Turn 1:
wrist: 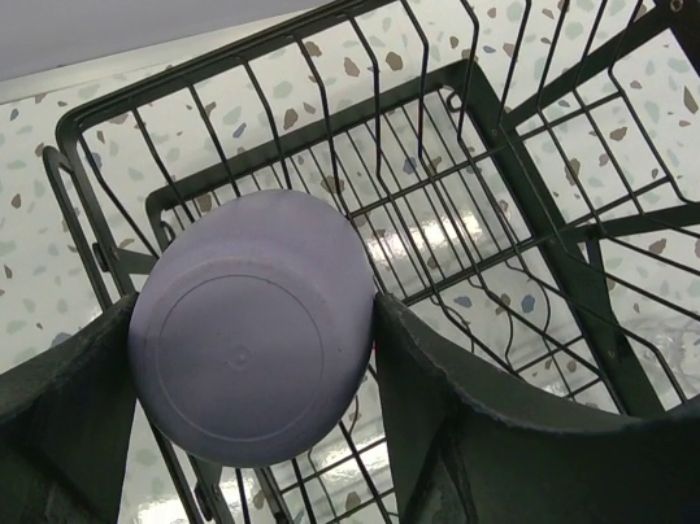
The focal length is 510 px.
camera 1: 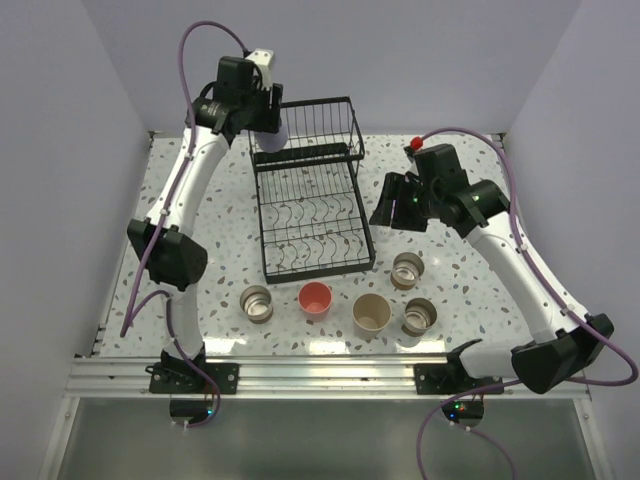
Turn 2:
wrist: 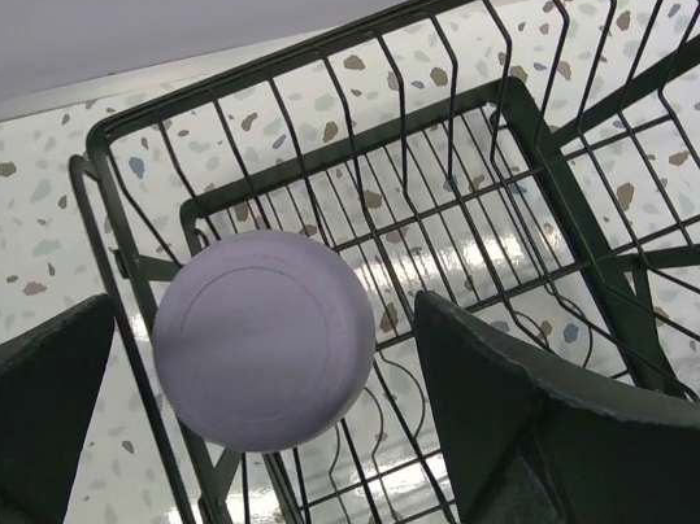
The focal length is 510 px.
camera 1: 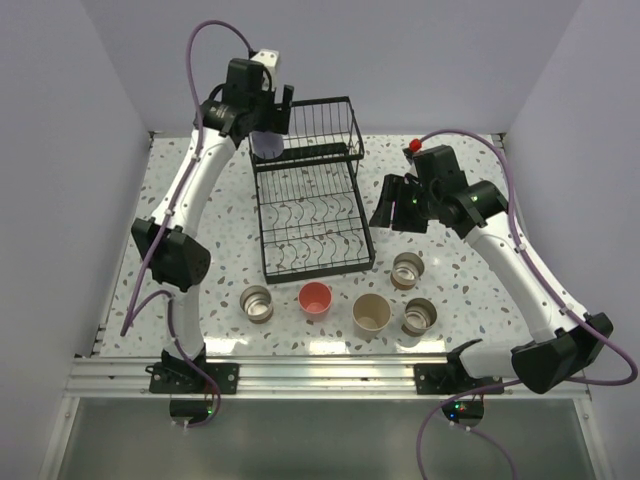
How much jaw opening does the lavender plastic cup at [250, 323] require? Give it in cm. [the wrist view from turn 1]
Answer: 5.6 cm
